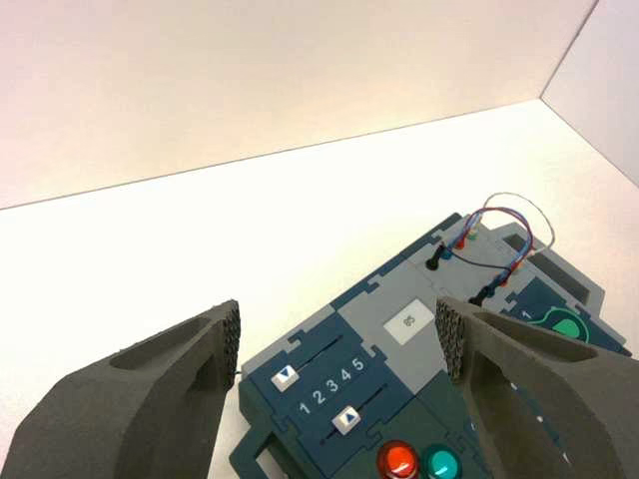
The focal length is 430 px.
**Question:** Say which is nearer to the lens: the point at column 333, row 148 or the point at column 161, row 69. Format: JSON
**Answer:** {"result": "point at column 161, row 69"}

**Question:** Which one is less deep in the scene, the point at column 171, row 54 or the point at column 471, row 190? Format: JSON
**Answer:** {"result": "point at column 171, row 54"}

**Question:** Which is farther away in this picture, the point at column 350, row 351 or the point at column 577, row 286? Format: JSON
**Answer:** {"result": "point at column 577, row 286"}

